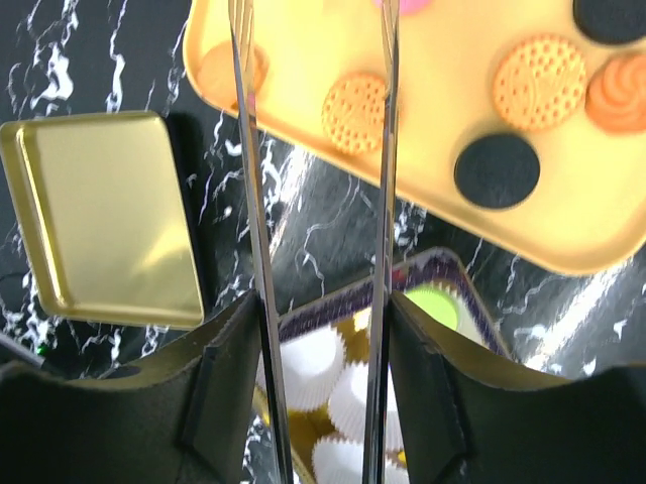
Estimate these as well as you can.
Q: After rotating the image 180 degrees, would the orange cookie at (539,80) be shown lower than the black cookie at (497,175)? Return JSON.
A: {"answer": "yes"}
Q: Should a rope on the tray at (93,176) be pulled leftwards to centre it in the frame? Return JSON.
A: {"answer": "no"}
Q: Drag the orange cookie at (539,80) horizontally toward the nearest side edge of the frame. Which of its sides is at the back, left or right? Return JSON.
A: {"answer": "left"}
